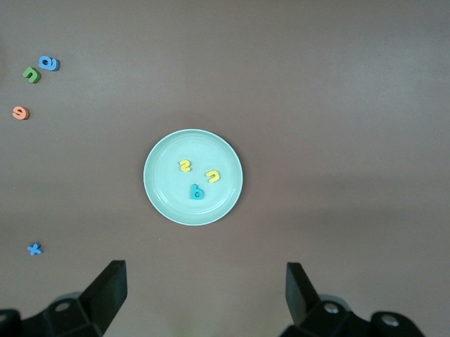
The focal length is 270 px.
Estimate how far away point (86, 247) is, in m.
0.60
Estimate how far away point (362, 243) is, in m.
0.59
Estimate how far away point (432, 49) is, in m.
0.52
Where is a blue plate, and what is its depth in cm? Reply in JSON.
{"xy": [193, 168], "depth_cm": 55.9}
